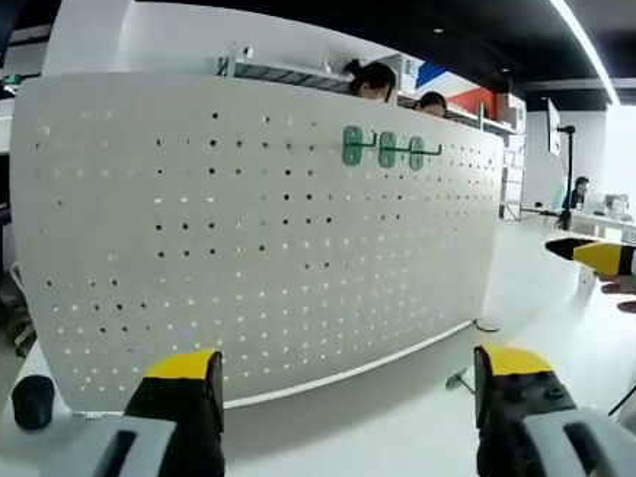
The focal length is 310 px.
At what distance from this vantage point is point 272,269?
324 millimetres

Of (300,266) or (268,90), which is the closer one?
(268,90)

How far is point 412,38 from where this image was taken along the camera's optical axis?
9.392 ft

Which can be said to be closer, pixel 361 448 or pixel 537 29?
pixel 361 448

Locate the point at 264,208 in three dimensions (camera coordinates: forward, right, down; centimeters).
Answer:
(30.4, -5.4, -2.9)

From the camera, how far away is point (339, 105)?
0.314 meters

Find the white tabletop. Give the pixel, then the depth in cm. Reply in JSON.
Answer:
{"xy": [355, 464], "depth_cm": 25.7}

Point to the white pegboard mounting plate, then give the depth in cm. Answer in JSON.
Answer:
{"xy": [239, 231], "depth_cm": 29.8}

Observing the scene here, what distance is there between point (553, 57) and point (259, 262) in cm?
468.8

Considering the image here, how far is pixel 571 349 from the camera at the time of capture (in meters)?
0.398

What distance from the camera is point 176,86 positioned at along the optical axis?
23.4 cm

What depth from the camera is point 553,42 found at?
238.0 centimetres

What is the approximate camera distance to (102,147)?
216 millimetres

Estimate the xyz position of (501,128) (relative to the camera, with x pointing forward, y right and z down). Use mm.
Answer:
(3308, 2381, -1399)

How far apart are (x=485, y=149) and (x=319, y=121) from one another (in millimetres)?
324

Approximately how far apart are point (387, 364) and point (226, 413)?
251 mm

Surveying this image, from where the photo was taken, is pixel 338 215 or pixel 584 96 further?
pixel 584 96

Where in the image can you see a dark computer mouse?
(32, 402)

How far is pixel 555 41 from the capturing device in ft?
7.668

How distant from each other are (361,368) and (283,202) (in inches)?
10.78
